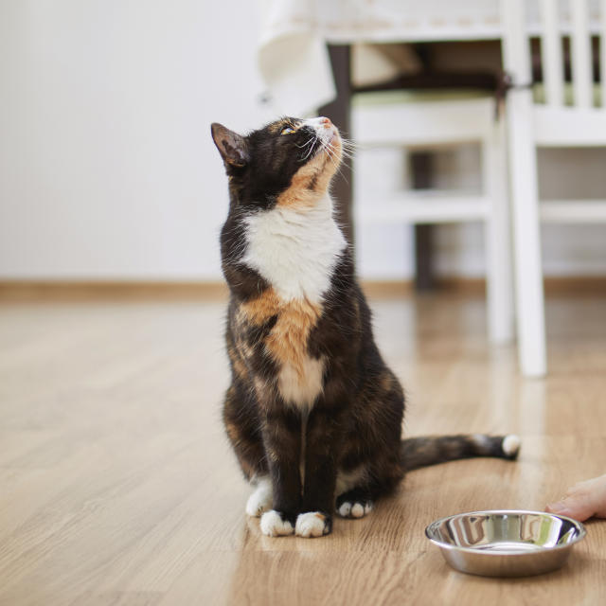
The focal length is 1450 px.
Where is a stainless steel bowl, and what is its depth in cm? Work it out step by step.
Pixel: (506, 541)
Edge pixels: (432, 541), (583, 537)
Span in pixels = sqrt((583 - 432)**2 + (541 - 537)**2) = 151 px
Actual span ~ 14.5 cm
Depth = focal length * actual span / span in pixels = 1450 * 14.5 / 151 = 139.2 cm
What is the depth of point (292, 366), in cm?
143.1
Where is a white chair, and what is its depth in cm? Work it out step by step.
Pixel: (442, 204)
Edge pixels: (395, 91), (512, 337)
Span in pixels = sqrt((512 - 395)**2 + (337 - 91)**2) = 272 px
Actual span ~ 50.1 cm
Depth = focal length * actual span / span in pixels = 1450 * 50.1 / 272 = 267.1 cm
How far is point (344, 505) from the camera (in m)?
1.50
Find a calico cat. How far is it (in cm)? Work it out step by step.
Pixel: (308, 342)
Edge pixels: (259, 129), (347, 515)
Span in pixels = sqrt((347 - 259)**2 + (515 - 129)**2) = 396 px
Actual span ~ 39.7 cm
Depth = focal length * actual span / span in pixels = 1450 * 39.7 / 396 = 145.4 cm
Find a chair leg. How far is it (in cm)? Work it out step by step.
Pixel: (525, 232)
Edge pixels: (517, 90), (534, 374)
Span in pixels = sqrt((534 - 517)**2 + (374 - 90)**2) = 285 px
Actual span ~ 43.9 cm
Depth = focal length * actual span / span in pixels = 1450 * 43.9 / 285 = 223.4 cm
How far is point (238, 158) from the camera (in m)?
1.45
